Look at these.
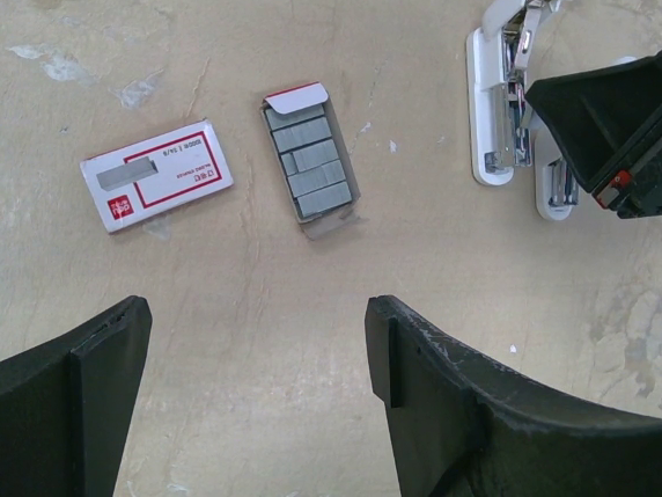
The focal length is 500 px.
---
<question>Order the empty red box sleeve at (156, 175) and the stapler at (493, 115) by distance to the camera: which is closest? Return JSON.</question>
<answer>{"estimate": "empty red box sleeve"}</answer>
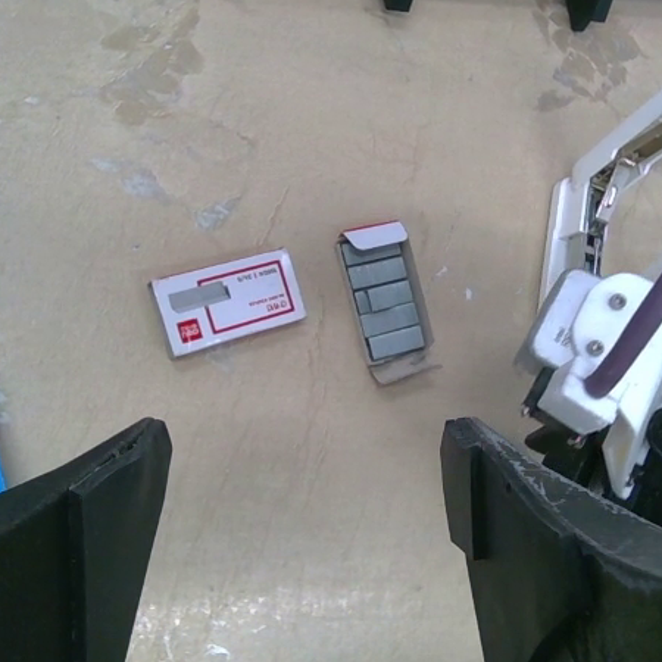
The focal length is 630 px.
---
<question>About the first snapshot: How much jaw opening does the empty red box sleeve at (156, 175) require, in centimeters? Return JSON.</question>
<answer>{"estimate_cm": 3.7}</answer>
